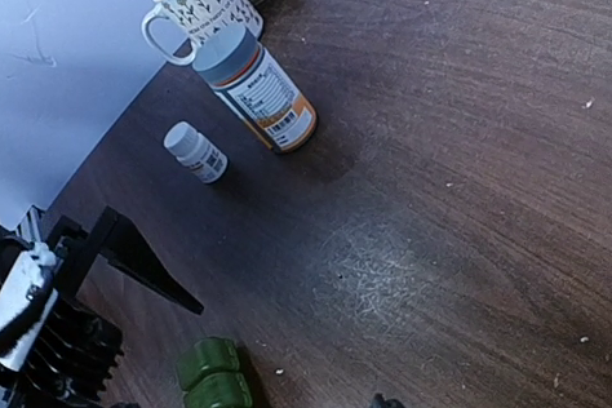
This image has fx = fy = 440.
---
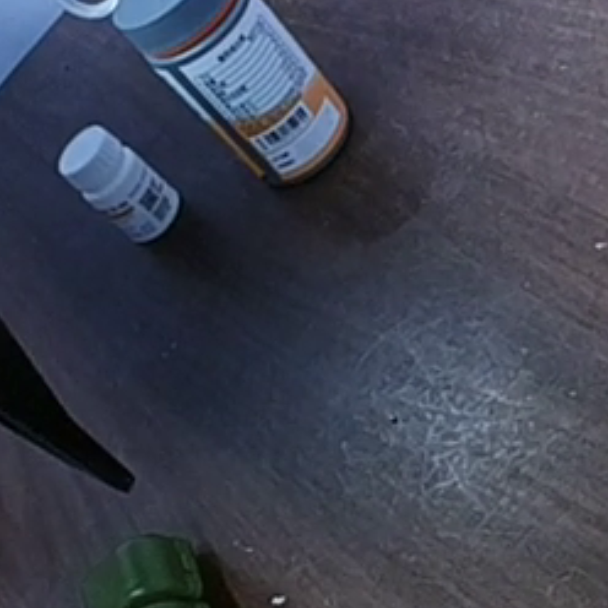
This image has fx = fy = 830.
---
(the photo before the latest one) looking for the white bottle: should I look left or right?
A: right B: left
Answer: B: left
